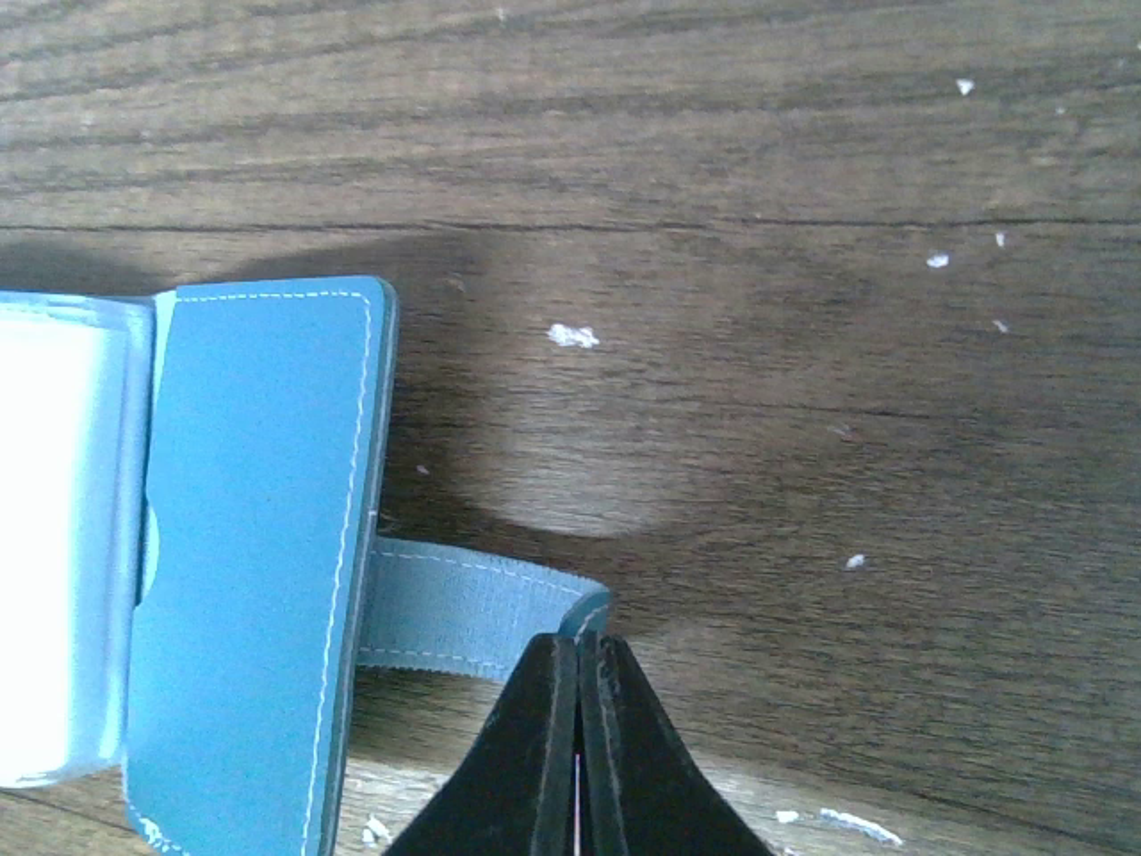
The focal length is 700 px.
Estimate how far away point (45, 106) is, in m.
0.165
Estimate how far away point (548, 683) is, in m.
0.077
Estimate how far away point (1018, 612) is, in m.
0.107
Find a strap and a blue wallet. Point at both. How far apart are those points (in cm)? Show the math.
Strap: pixel (457, 610), depth ≈ 12.3 cm
Blue wallet: pixel (200, 575), depth ≈ 11.8 cm
Offset across the image ≈ 4.4 cm
Depth offset = 12.3 − 11.8 = 0.5 cm
Straight-line distance = √(offset across the image² + depth offset²) = √(4.4² + 0.5²) = 4.4 cm
